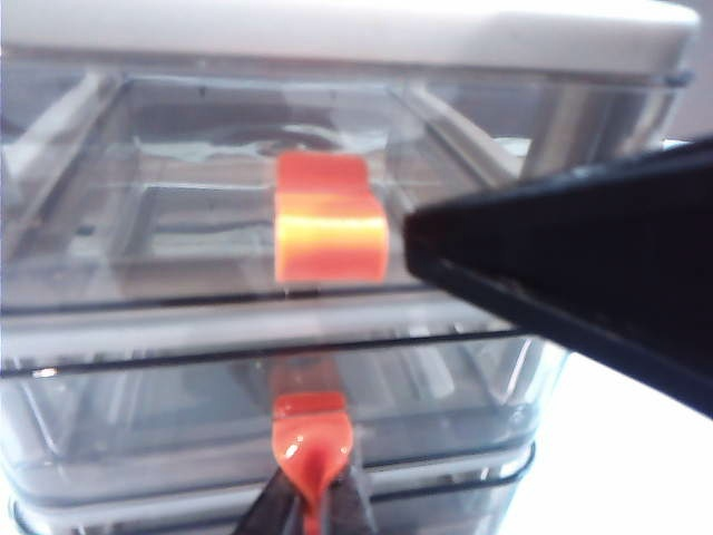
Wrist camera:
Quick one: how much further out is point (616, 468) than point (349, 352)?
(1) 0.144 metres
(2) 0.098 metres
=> (2) 0.098 metres
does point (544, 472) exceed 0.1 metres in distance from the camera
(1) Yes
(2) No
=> (1) Yes
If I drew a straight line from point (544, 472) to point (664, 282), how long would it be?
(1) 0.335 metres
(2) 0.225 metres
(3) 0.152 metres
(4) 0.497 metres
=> (3) 0.152 metres
